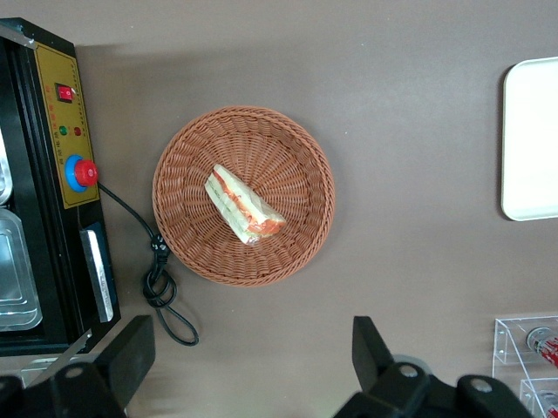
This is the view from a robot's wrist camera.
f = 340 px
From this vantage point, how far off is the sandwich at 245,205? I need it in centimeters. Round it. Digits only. 49
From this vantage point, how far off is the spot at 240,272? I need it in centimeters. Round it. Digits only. 58
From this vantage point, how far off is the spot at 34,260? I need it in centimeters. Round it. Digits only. 48
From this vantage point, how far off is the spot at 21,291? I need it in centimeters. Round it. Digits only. 53
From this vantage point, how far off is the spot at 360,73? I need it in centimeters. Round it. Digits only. 55
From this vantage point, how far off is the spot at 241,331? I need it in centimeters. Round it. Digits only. 65
